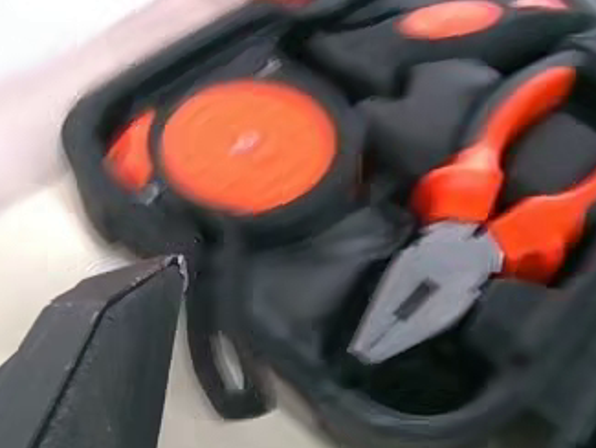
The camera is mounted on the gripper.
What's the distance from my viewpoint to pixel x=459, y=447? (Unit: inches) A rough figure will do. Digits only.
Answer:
6
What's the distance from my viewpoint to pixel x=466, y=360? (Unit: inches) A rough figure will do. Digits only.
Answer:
6
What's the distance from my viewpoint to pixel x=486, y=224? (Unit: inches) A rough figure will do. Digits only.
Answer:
7
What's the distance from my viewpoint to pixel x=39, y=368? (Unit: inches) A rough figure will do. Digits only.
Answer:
3
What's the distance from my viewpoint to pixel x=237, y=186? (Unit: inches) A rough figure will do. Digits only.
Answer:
7
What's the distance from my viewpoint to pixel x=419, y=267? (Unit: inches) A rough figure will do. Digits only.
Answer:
7
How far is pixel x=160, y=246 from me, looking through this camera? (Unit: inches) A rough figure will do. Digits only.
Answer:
7
